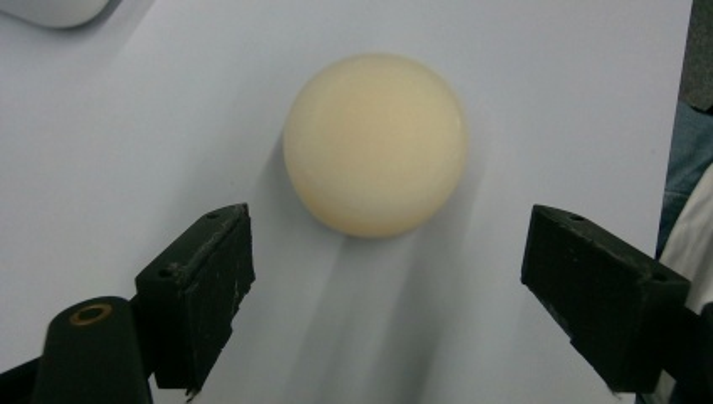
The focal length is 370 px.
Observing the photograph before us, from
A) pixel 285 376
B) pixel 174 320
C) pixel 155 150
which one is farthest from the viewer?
pixel 155 150

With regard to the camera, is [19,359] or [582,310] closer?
[582,310]

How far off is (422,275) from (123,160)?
0.455ft

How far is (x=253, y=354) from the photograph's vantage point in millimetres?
140

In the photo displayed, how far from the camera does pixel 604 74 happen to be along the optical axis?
169 mm

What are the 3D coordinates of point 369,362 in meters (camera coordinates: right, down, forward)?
(0.005, 0.061, 0.139)

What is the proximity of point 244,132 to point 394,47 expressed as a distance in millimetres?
81

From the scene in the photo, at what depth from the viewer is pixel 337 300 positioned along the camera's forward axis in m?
0.145

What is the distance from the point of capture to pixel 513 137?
0.162m

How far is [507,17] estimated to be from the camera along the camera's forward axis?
7.01 inches

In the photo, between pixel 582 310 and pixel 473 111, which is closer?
pixel 582 310

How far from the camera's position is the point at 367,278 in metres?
0.147

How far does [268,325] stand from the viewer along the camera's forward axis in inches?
5.61

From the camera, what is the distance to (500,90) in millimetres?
168

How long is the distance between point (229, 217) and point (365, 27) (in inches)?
5.20

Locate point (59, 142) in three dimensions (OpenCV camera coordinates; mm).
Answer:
(-134, -27, 163)

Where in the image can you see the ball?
(374, 143)

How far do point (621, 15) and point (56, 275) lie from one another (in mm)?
282
